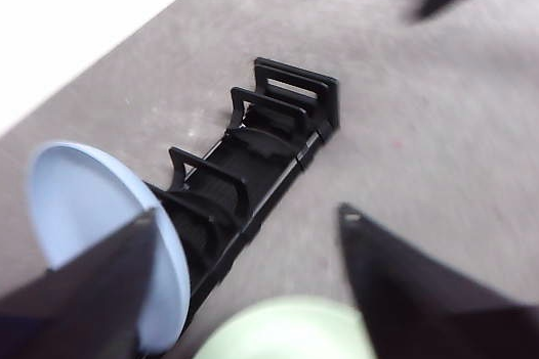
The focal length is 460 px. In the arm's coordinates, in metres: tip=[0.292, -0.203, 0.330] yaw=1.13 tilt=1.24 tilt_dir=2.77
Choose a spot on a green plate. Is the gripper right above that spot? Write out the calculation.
Green plate: pixel (287, 342)
Spot straight below the gripper: below the image
Error right in the image ~ -0.025 m
Error up in the image ~ 0.107 m
Image right, in the arm's axes = (cos(yaw), sin(yaw)) = (cos(1.13), sin(1.13)) = (0.427, 0.904)
Image up, in the arm's axes = (-sin(yaw), cos(yaw)) = (-0.904, 0.427)
Move = error right * image right + error up * image up = -0.025 * (0.427, 0.904) + 0.107 * (-0.904, 0.427) = (-0.107, 0.023) m
Goal = tip + move = (0.292, -0.203) + (-0.107, 0.023) = (0.185, -0.180) m
Length of the move = sqrt((-0.107)**2 + 0.023**2) = 0.109 m
Lined up (within 0.02 m)? 0.109 >= 0.02, so no
